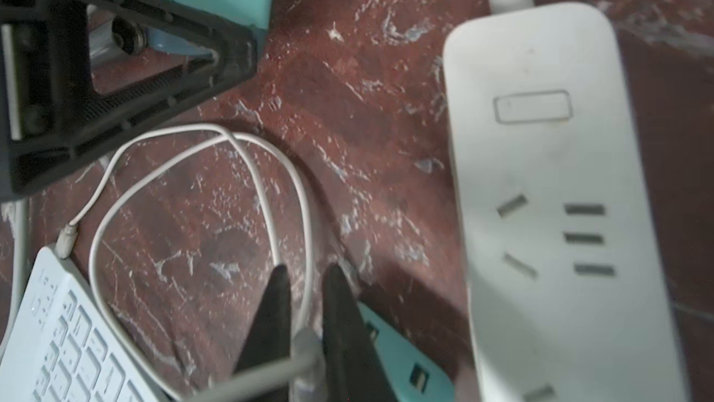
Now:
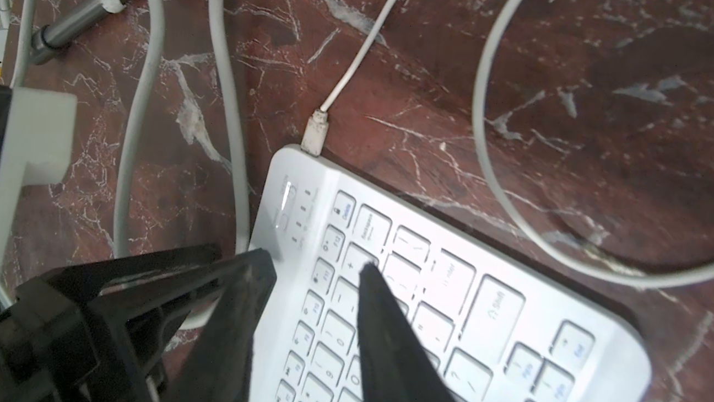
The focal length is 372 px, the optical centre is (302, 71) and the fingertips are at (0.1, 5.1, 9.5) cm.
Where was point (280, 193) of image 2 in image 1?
[38, 282]
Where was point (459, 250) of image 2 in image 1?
[120, 358]
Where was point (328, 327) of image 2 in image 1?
[47, 400]
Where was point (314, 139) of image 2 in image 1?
[62, 246]
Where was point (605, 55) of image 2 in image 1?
[209, 236]
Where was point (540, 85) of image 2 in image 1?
[179, 245]
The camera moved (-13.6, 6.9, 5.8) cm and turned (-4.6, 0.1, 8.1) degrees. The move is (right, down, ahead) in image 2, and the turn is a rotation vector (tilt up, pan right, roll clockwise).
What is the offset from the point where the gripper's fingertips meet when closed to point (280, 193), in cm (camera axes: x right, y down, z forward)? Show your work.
Same point in image 1: (38, 282)
Lens distortion: small
Without the rotation = (38, 282) rotated by (4.6, -0.1, -8.1) degrees = (78, 277)
Shift in x = 78 − 280 = -202 px
Pixels from centre = 78 − 302 = -224 px
Depth = (focal length × move right − pixels from centre × move ahead) ÷ shift = (372 × (-13.6) − (-224) × 5.8) ÷ (-202) = (-5059.2 − (-1299.2)) ÷ (-202) = -3760 ÷ (-202) = 18.6 cm
Right of the camera ≈ -1.1 cm
Down from the camera ≈ 5.7 cm
Offset = (right, down, depth) − fingertips = (-1.1, 5.7, 18.6) − (0.1, 5.1, 9.5) = (-1.2, 0.6, 9.1) cm
If I closed now, would that point be between the fingertips? no
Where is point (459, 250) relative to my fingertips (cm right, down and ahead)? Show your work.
Same point in image 1: (120, 358)
Lens distortion: small
Without the rotation = (120, 358) rotated by (4.6, -0.1, -8.1) degrees = (168, 334)
Shift in x = 168 − 459 = -291 px
Pixels from centre = 168 − 302 = -134 px
Depth = (focal length × move right − pixels from centre × move ahead) ÷ shift = (372 × (-13.6) − (-134) × 5.8) ÷ (-291) = (-5059.2 − (-777.2)) ÷ (-291) = -4282 ÷ (-291) = 14.7 cm
Right of the camera ≈ 6.2 cm
Down from the camera ≈ 6.6 cm
Offset = (right, down, depth) − fingertips = (6.2, 6.6, 14.7) − (0.1, 5.1, 9.5) = (6.1, 1.5, 5.2) cm
If I closed now, would that point be between the fingertips? no
